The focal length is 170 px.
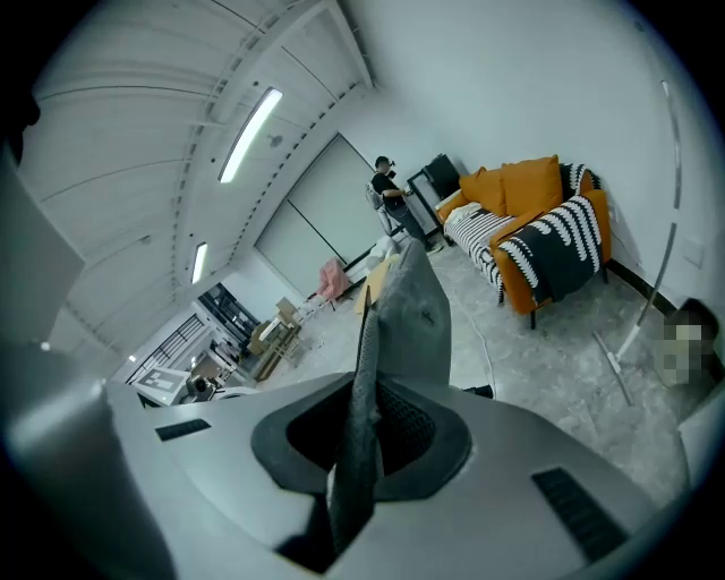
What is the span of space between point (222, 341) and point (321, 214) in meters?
4.876

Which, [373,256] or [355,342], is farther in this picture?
[373,256]

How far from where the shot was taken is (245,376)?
13.224 feet

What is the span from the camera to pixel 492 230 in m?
1.001

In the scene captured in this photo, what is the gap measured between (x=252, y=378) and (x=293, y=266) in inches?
123.90

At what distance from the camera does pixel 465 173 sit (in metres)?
1.873

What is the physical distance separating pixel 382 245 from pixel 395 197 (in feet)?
2.937

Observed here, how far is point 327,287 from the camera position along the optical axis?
141.34 inches

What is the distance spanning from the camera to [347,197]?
3.094 meters

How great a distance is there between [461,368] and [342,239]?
10.763ft

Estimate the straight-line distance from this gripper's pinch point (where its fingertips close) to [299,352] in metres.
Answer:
3.480

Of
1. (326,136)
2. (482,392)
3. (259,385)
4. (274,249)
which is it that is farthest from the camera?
(274,249)

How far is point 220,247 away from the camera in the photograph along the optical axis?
3122 millimetres

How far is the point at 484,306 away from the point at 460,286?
38.6 cm

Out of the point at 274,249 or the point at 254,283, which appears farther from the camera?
the point at 254,283

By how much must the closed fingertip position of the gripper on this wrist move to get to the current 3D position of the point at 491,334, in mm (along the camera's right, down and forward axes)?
(817, 217, 804)

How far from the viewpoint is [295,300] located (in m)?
4.626

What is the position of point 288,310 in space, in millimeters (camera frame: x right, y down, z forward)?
(-2059, 542, 4577)

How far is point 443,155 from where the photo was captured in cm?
174.1

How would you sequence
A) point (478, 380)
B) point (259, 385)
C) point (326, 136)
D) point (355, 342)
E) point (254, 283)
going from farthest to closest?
point (254, 283), point (259, 385), point (326, 136), point (355, 342), point (478, 380)

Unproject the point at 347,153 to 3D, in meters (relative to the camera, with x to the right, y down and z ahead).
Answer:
(-0.266, -2.532, 2.636)

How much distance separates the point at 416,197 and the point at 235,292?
5.788 metres

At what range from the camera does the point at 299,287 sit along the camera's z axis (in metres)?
4.531

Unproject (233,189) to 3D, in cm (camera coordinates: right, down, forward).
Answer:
(-209.4, -167.3, 218.1)

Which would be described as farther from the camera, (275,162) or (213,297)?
(213,297)

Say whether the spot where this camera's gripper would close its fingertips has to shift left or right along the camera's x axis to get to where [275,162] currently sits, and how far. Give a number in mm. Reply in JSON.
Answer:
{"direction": "left", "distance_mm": 1549}

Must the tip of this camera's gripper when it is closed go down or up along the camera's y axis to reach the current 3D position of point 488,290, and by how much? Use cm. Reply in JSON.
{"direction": "up", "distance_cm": 6.2}
